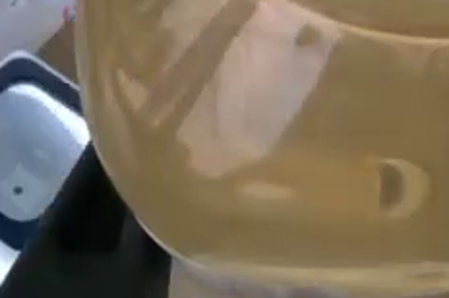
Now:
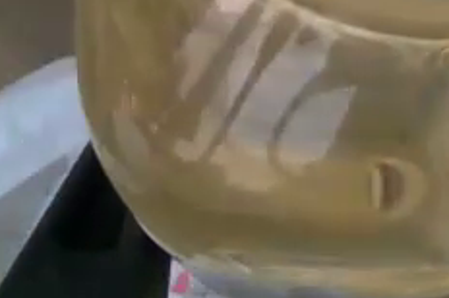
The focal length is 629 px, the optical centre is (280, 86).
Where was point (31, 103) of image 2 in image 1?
out of view
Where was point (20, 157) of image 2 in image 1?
out of view
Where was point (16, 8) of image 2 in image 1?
out of view
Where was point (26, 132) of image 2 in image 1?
out of view
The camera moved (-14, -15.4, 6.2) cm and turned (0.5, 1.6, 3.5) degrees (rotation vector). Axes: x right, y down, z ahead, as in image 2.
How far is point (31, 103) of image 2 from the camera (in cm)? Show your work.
In image 1: out of view, so can't triangulate
Estimated depth ≈ 30.0 cm
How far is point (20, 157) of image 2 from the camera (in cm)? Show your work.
In image 1: out of view, so can't triangulate
Estimated depth ≈ 30.1 cm
